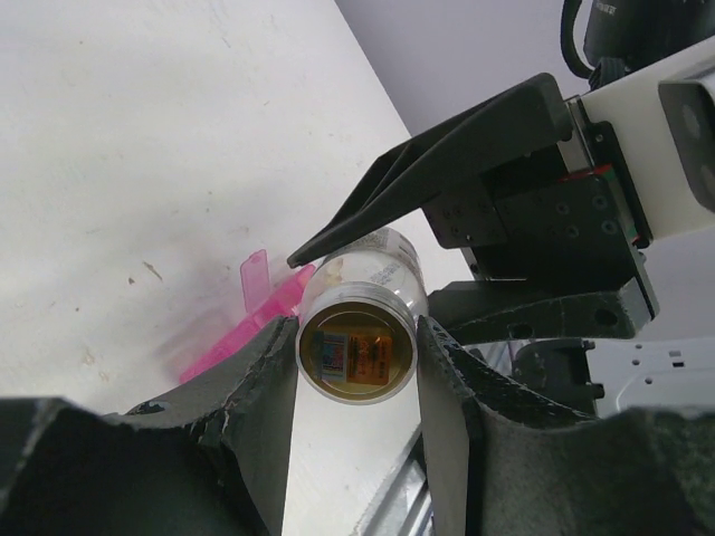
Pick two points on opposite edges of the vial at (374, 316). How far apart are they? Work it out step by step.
Actual span ≈ 4.0 cm
Endpoints: (302, 301), (416, 325)
Span in pixels = √((416 − 302)² + (325 − 301)²) = 116 px
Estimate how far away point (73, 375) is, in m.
0.227
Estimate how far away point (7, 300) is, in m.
0.218
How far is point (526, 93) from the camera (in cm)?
13.9
